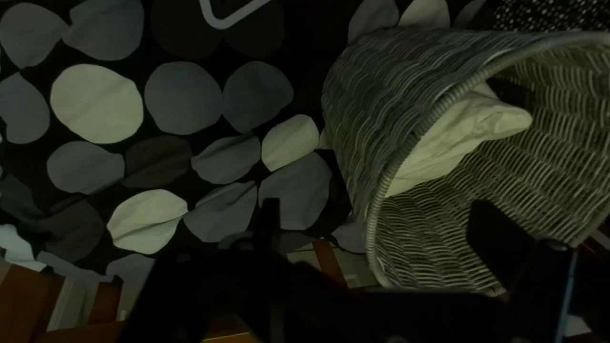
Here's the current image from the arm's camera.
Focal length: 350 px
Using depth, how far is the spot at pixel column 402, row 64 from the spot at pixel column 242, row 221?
Close to 33 centimetres.
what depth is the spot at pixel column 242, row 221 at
It's 53 centimetres away.
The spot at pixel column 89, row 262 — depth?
About 52 centimetres.
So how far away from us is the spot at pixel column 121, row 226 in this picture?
That's 51 centimetres.
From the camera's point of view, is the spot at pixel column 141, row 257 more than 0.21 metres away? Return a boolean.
true
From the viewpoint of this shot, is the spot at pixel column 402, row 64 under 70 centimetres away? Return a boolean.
true
